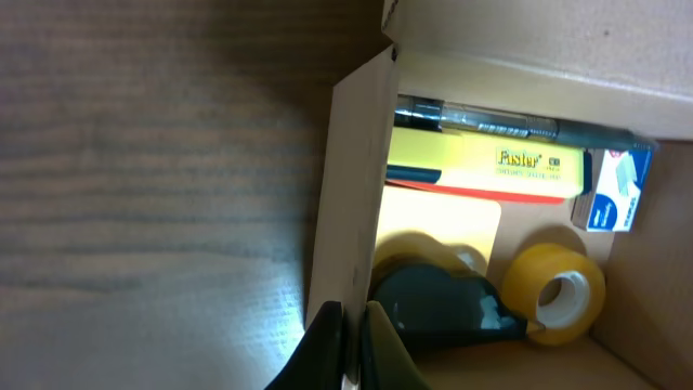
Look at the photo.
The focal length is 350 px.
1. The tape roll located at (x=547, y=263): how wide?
About 5.9 centimetres across.
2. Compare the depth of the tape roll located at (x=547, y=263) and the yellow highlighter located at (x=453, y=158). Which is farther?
The tape roll.
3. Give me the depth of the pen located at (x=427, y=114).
It's about 14.0 centimetres away.
